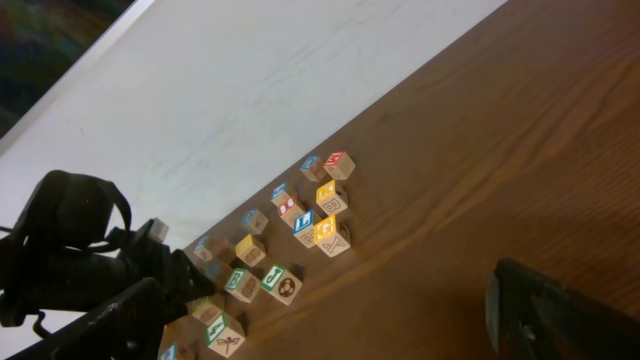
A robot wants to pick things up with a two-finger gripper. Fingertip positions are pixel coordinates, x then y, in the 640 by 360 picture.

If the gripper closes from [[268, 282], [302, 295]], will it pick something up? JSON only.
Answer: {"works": true}

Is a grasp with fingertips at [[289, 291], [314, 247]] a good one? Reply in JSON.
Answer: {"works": false, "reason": "finger_hits_object"}

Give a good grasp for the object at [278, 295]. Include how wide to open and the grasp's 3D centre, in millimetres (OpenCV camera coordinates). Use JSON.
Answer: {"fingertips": [[271, 307], [298, 268]], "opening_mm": 52, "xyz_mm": [-36, 124, 372]}

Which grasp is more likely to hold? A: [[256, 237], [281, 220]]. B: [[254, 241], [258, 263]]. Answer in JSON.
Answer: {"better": "B", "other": "misses"}

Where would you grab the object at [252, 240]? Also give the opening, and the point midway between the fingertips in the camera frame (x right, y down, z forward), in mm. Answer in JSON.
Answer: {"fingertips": [[241, 264], [268, 242]], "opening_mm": 52, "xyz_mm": [-89, 108, 468]}

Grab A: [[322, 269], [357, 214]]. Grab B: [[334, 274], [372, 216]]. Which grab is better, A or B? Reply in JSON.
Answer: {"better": "A", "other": "slips"}

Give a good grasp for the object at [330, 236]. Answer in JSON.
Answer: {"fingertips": [[315, 253], [357, 226]]}

